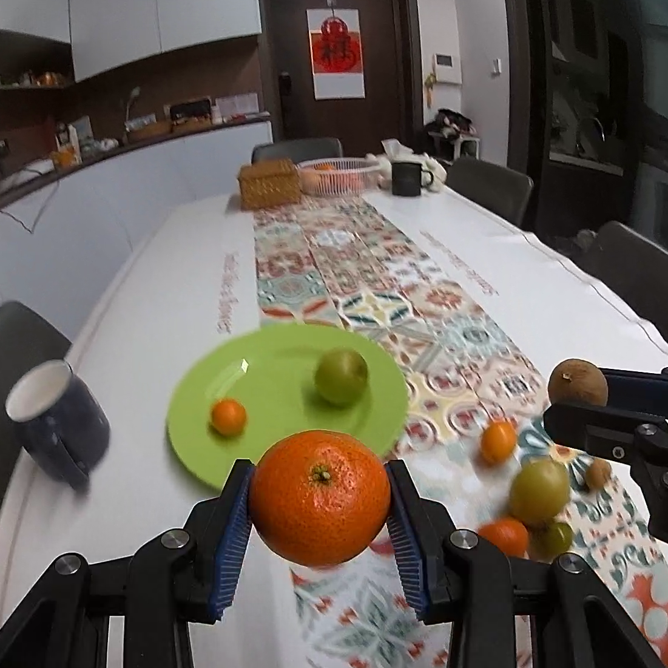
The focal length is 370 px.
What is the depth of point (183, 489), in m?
0.285
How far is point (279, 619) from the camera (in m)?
0.202
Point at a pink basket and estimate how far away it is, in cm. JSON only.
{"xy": [341, 176], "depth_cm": 91.2}
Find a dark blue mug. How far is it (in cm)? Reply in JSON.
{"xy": [59, 424], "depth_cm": 25.8}
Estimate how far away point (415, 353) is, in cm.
39.7
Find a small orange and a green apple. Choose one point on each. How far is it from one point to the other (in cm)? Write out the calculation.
Small orange: at (227, 416), depth: about 30.6 cm
Green apple: at (340, 377), depth: about 31.2 cm
Difference across the image: about 10.0 cm
Depth difference = 31.2 - 30.6 = 0.6 cm
Distance = sqrt(difference across the image^2 + depth difference^2) = sqrt(10.0^2 + 0.6^2) = 10.0 cm
